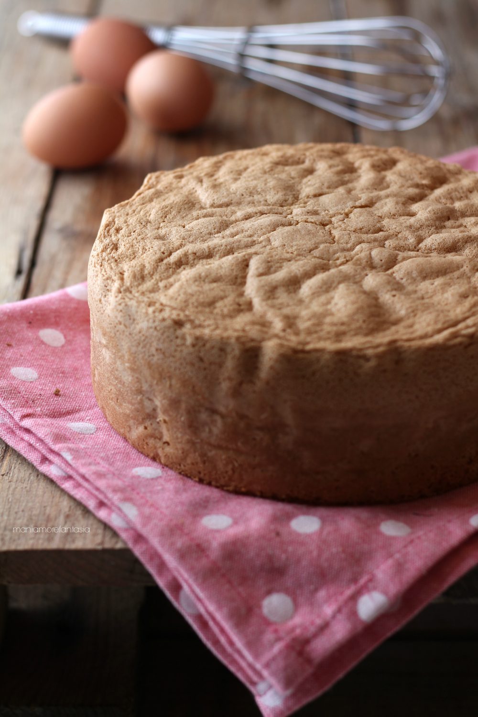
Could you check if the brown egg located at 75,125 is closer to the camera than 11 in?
no
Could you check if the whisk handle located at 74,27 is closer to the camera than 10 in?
no
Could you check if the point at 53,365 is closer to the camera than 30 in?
yes
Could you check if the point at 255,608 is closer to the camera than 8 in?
no
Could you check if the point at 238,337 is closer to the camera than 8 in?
no
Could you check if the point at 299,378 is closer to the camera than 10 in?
no
